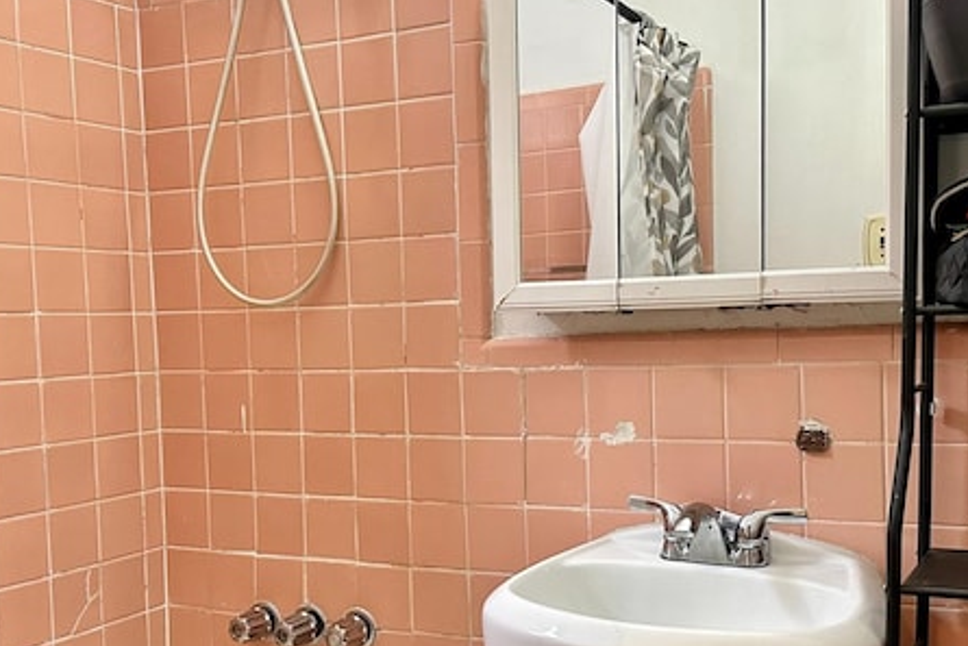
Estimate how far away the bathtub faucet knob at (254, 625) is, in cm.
196.5
